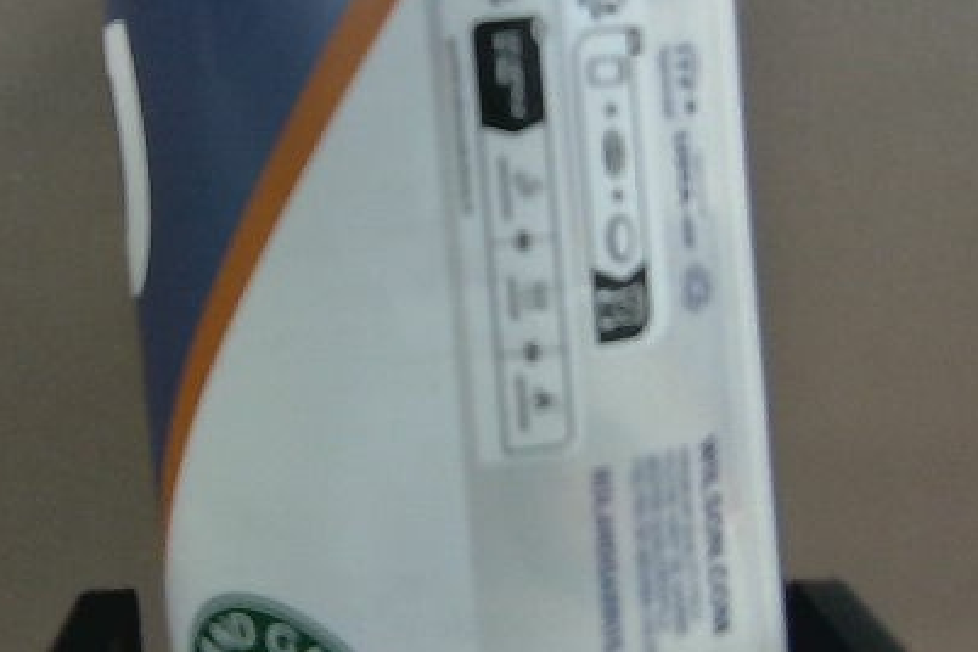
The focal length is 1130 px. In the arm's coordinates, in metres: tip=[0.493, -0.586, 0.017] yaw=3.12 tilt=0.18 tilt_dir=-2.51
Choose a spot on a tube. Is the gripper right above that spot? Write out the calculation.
Tube: pixel (441, 237)
Spot straight below the gripper: (433, 578)
Offset right in the image ≈ -0.012 m
Offset up in the image ≈ 0.056 m
Image right, in the arm's axes = (cos(yaw), sin(yaw)) = (cos(3.12), sin(3.12)) = (-1.000, 0.022)
Image up, in the arm's axes = (-sin(yaw), cos(yaw)) = (-0.022, -1.000)
Move = offset right × image right + offset up × image up = -0.012 × (-1.000, 0.022) + 0.056 × (-0.022, -1.000) = (0.011, -0.056) m
Goal = tip + move = (0.493, -0.586) + (0.011, -0.056) = (0.504, -0.642) m
Length of the move = √(0.011² + (-0.056)²) = 0.057 m
Lined up (within 0.02 m)? 0.057 ≥ 0.02, so no
